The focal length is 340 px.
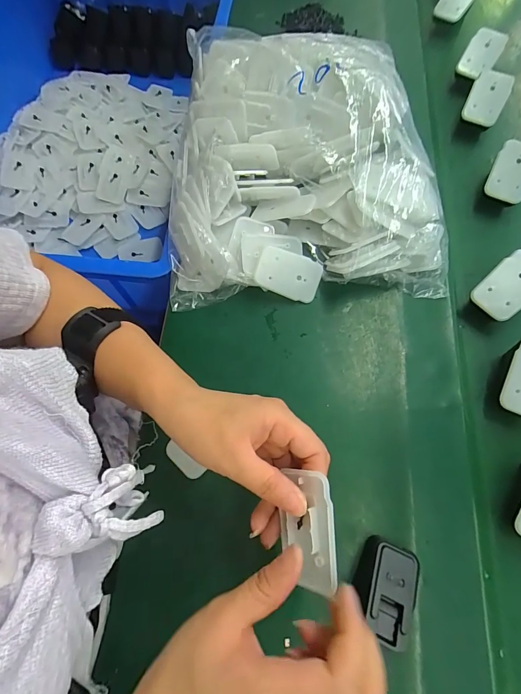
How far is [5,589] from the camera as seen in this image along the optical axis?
15.1 cm

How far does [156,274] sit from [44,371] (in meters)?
0.200

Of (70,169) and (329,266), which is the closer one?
(329,266)

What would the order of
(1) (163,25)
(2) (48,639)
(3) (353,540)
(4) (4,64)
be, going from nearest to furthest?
(2) (48,639), (3) (353,540), (1) (163,25), (4) (4,64)

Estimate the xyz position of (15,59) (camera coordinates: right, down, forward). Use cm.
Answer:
(-49.9, -58.6, 68.9)

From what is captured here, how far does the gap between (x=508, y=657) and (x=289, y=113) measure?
51.6 cm

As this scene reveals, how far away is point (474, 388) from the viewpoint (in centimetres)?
32.1

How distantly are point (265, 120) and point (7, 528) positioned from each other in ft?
1.328

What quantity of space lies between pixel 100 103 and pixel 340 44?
44.6 centimetres

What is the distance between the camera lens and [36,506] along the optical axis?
0.175 meters

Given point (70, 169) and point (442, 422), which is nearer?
point (442, 422)

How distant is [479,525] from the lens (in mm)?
282

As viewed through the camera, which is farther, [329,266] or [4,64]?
[4,64]

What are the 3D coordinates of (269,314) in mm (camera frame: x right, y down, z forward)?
(9, -34, 353)

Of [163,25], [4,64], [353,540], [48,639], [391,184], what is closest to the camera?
[48,639]

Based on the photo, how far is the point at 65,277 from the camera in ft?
0.961

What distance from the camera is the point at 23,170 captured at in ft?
1.719

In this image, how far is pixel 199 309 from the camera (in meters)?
0.360

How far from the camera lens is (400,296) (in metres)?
0.351

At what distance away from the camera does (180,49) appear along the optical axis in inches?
22.01

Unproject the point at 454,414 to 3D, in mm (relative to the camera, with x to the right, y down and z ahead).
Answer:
(178, 62, 310)

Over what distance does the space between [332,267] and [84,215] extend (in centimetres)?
41.4

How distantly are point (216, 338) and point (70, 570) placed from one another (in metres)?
0.219
